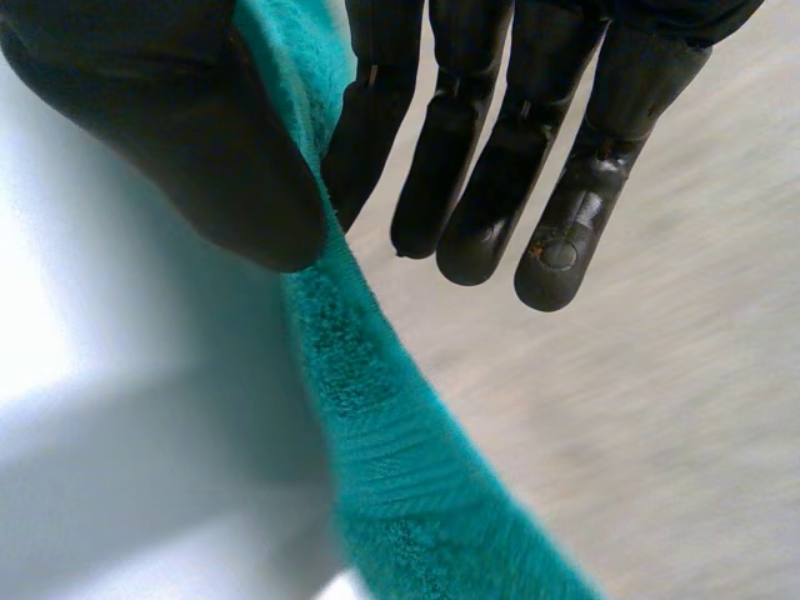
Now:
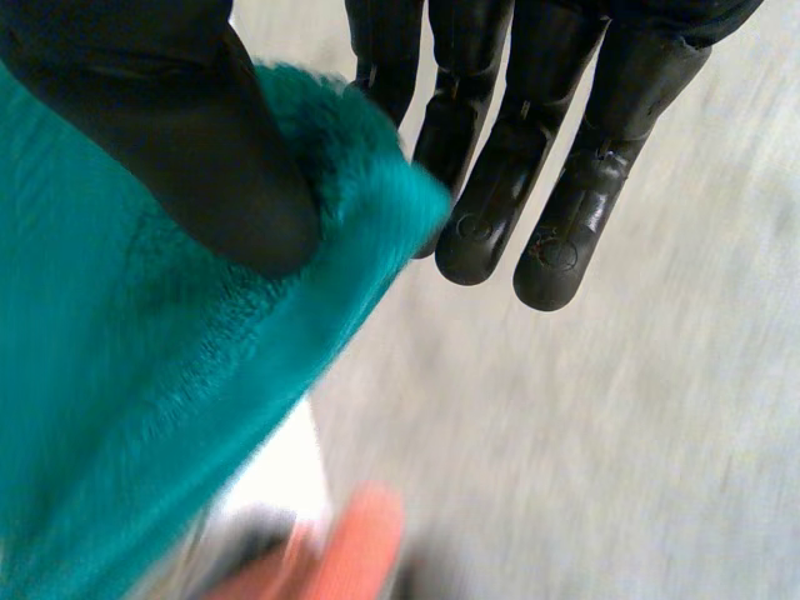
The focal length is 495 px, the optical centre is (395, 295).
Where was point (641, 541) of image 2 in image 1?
out of view
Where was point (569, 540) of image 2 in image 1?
out of view
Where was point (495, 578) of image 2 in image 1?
out of view
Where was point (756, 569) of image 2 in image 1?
out of view
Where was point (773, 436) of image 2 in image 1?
out of view
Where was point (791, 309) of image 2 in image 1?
out of view
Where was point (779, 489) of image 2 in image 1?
out of view
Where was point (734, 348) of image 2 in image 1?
out of view
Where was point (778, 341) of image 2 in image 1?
out of view
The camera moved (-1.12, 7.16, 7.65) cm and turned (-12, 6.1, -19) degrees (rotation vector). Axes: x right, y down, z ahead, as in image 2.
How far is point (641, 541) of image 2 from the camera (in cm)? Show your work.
Match in image 1: out of view, so can't triangulate
Depth ≈ 56.2 cm
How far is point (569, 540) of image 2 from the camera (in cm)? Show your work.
Match in image 1: out of view, so can't triangulate
Depth ≈ 57.5 cm
